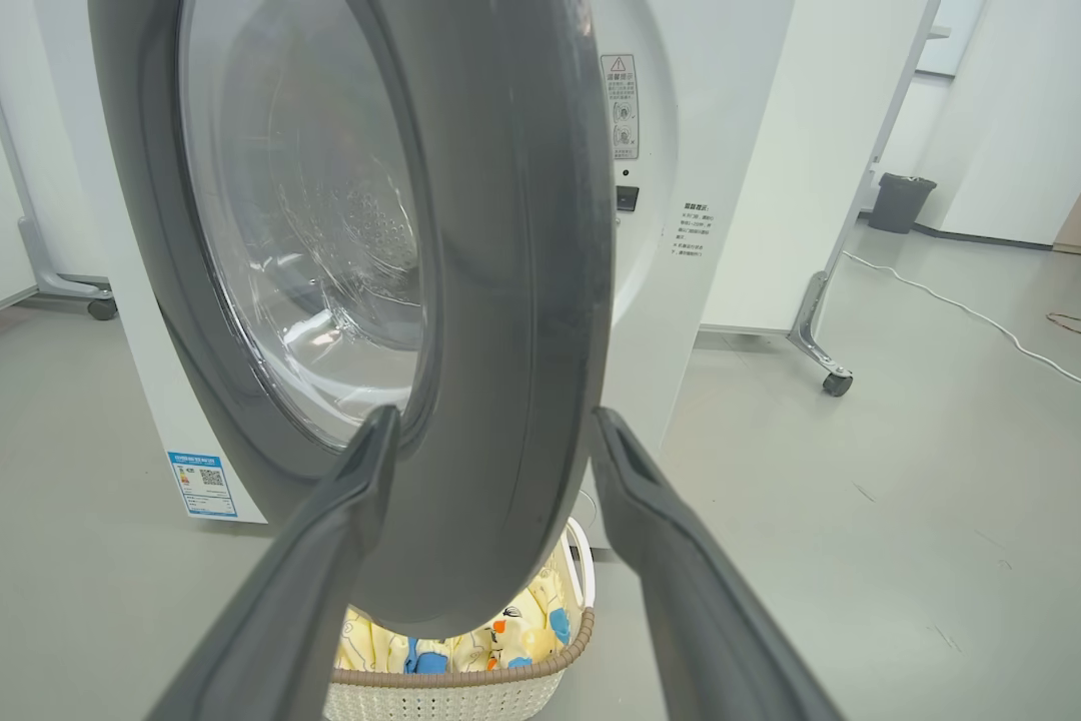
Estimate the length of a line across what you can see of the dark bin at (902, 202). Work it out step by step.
Real size ~ 27.9 cm
Endpoints: (893, 233), (910, 177)
Size in pixels = sqrt((910 - 893)**2 + (233 - 177)**2) = 59 px
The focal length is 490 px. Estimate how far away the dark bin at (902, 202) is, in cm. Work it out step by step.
Distance from the camera = focal length * real size / size in pixels = 490 * 27.9 / 59 = 231.7 cm
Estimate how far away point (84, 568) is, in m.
0.584
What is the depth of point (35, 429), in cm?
79.6
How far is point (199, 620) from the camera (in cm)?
53.9
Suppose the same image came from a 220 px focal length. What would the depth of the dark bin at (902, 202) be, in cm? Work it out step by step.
Distance from the camera = focal length * real size / size in pixels = 220 * 27.9 / 59 = 104.0 cm
